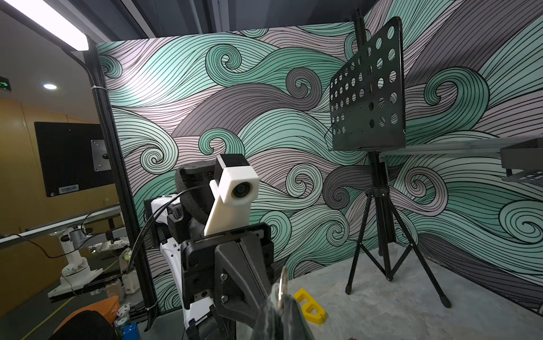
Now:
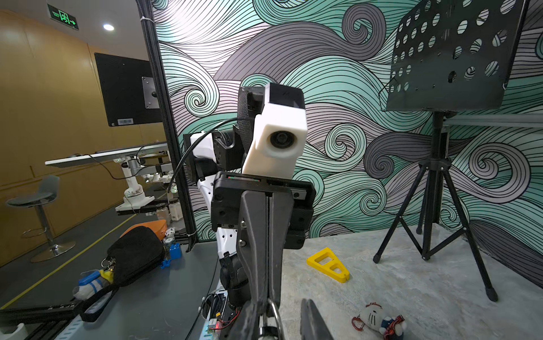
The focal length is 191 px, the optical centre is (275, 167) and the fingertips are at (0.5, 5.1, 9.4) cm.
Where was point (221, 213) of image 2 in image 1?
[195, 281]
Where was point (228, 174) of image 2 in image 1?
[194, 240]
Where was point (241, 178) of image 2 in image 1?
[207, 238]
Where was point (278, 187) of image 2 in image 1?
[241, 234]
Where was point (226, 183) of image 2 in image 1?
[196, 246]
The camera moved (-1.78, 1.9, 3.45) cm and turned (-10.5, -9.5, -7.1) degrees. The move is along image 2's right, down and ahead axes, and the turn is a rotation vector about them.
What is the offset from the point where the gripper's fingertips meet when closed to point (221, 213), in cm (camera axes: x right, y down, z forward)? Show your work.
Match in image 1: (195, 281)
Lens distortion: small, but non-square pixels can throw off triangulation
Estimated depth ≈ 18.8 cm
Right of the camera ≈ -5.4 cm
Down from the camera ≈ 4.2 cm
Offset = (right, down, depth) - fingertips = (-5.4, 4.2, 18.8) - (0.5, 5.1, 9.4) = (-5.9, -0.9, 9.4) cm
Between the fingers? no
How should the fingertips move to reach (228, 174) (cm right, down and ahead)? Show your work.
Match in image 1: (194, 240)
Lens distortion: small, but non-square pixels can throw off triangulation
Estimated depth ≈ 17.9 cm
Right of the camera ≈ -4.5 cm
Down from the camera ≈ 0.5 cm
Offset = (right, down, depth) - fingertips = (-4.5, 0.5, 17.9) - (0.5, 5.1, 9.4) = (-5.0, -4.6, 8.5) cm
Between the fingers? no
